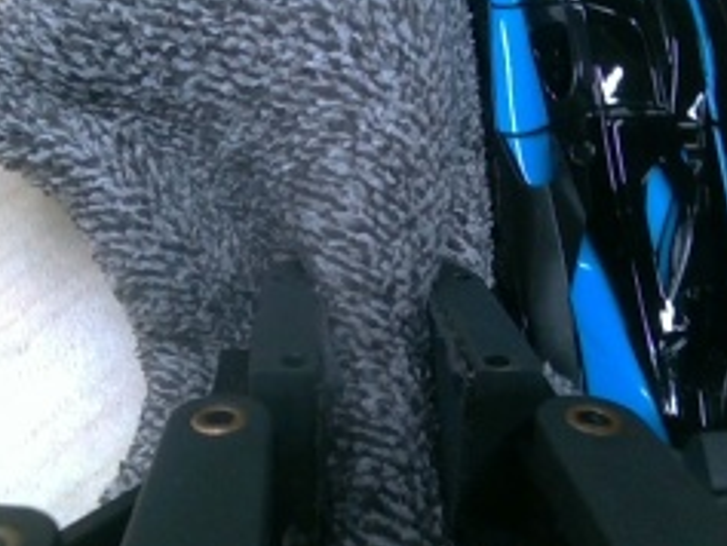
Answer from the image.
1. Checking: how far is the car seen at <667, 136> from my camera right now (cm)?
Looking through the camera, the car seen at <667, 136> is about 11.1 cm away.
2. What is the distance between the camera and point <455, 81> (cm)?
In camera coordinates, point <455, 81> has a depth of 10.4 cm.
3. Give me the depth of point <529, 243>. Answer in cm.
From the look of it, point <529, 243> is 10.9 cm from the camera.
4. Can you tell how far the grey knitted cloth seen at <265, 105> is from the camera (cm)?
Relative to the camera, the grey knitted cloth seen at <265, 105> sits at a depth of 8.7 cm.
5. From the camera, how far is point <384, 56> (cm)?
The estimated depth of point <384, 56> from the camera is 8.6 cm.
6. If you measured straight from point <384, 56> to the grey knitted cloth seen at <265, 105> with a ruler, what would you get (cm)?
The grey knitted cloth seen at <265, 105> lies at a distance from point <384, 56> of about 1.7 cm.
7. I want to know how far point <16, 35> is from the camera. Answer in cm.
Seen from the camera, point <16, 35> lies at a depth of 8.6 cm.
8. Along the camera's depth axis, how much farther is point <710, 185> than point <72, 170> (cm)?
The front-to-back separation from point <72, 170> back to point <710, 185> is 2.5 cm.
